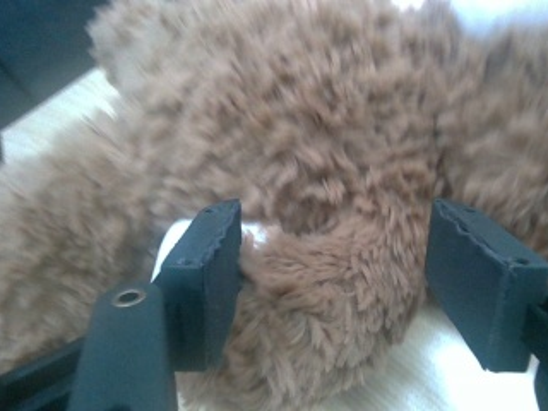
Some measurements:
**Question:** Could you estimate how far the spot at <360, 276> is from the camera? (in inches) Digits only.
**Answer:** 4.0

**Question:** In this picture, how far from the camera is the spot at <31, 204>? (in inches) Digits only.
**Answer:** 5.5

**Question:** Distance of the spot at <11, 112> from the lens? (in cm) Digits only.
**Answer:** 97.6

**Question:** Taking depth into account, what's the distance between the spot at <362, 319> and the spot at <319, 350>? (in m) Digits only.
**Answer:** 0.025

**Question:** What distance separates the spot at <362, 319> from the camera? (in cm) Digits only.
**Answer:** 11.4

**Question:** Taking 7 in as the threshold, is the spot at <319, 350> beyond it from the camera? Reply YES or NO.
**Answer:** NO.

